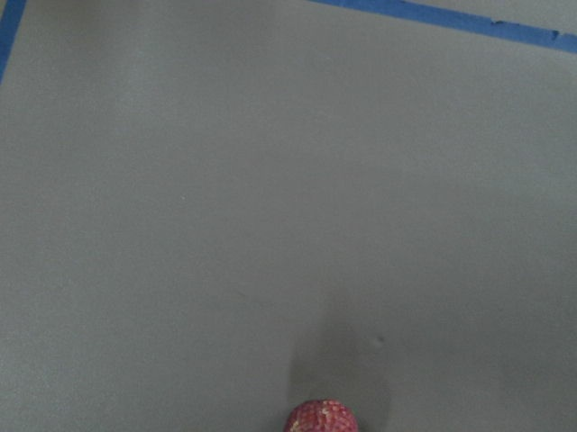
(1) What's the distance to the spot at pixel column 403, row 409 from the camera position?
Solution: Somewhere near 18.5 cm.
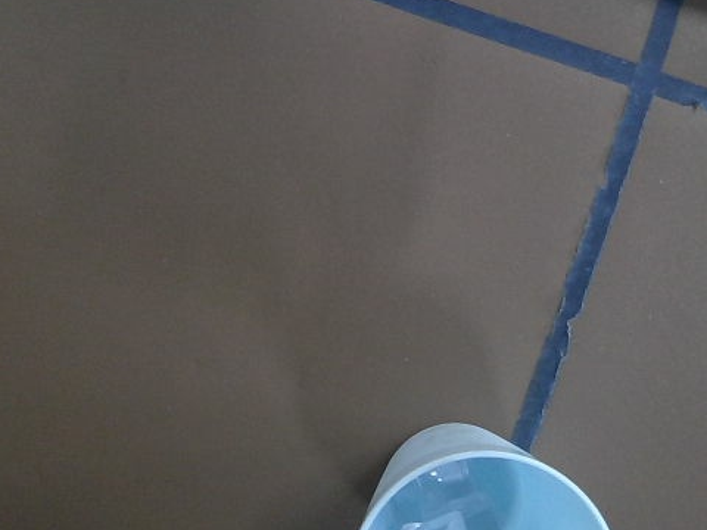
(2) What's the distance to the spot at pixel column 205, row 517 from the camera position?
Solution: Somewhere near 27.4 cm.
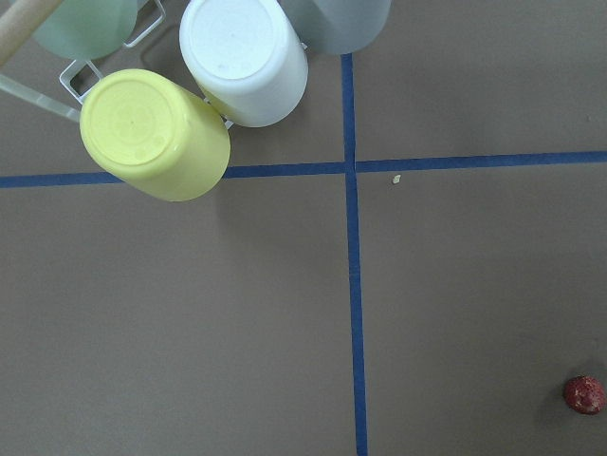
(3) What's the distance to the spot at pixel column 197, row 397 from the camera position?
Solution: Somewhere near 38.7 cm.
